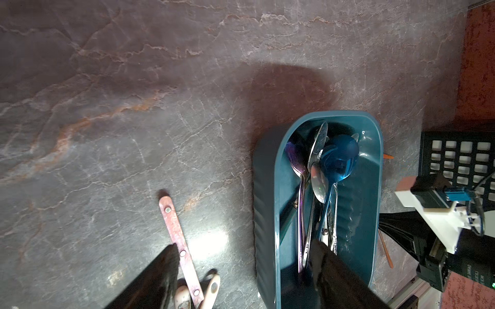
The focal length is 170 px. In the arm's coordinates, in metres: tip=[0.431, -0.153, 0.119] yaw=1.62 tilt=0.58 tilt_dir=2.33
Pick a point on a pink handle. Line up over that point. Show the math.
Pink handle: pixel (175, 232)
Spot straight below the gripper: (202, 194)
Error right in the image ≈ -0.029 m
Error up in the image ≈ -0.030 m
Image right, in the arm's axes = (cos(yaw), sin(yaw)) = (cos(1.62), sin(1.62)) = (-0.049, 0.999)
Image up, in the arm's axes = (-sin(yaw), cos(yaw)) = (-0.999, -0.049)
Move = error right × image right + error up × image up = -0.029 × (-0.049, 0.999) + (-0.030) × (-0.999, -0.049) = (0.031, -0.028) m
New position = tip + move = (0.431, -0.153) + (0.031, -0.028) = (0.462, -0.181) m
Distance to move = √(0.031² + (-0.028)²) = 0.042 m
Already lined up (within 0.02 m)? 0.042 ≥ 0.02, so no
